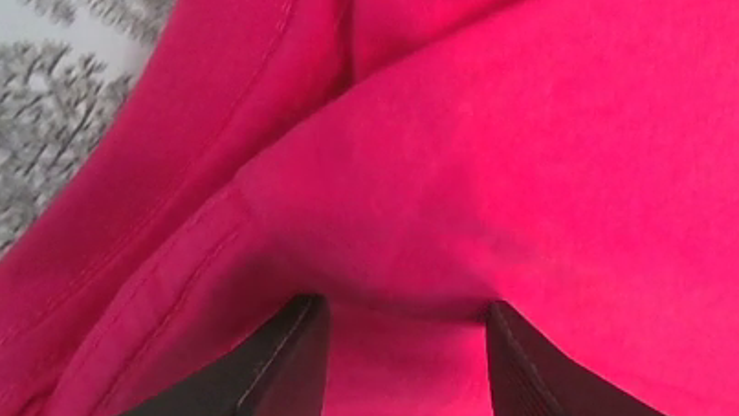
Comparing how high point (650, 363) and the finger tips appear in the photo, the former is lower.
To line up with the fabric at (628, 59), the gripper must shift right.
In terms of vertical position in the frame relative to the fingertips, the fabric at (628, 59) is further up.
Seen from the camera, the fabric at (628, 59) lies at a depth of 13.2cm.
